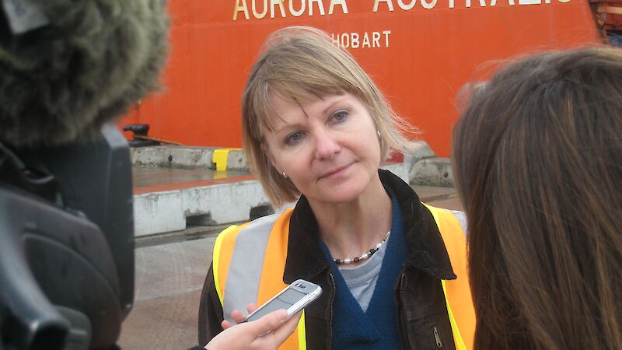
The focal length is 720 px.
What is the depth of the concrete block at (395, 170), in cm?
863.3
